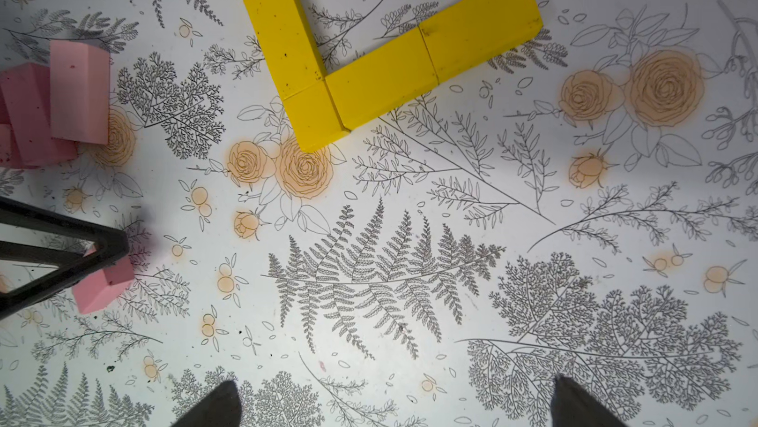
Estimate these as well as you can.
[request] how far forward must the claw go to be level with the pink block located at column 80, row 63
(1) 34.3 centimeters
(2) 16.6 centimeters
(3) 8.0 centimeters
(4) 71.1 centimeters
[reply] 2
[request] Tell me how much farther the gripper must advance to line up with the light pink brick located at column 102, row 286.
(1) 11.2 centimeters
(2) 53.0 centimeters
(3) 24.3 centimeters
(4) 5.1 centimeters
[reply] 1
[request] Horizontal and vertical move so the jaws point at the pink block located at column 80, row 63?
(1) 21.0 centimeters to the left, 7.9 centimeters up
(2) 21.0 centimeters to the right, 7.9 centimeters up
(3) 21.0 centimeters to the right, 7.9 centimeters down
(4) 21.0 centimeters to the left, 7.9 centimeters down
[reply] 1
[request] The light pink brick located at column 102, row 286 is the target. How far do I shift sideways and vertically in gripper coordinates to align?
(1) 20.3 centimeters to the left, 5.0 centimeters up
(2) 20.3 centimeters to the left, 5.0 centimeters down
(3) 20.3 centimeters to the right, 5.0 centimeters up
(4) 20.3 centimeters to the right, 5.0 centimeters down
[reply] 2
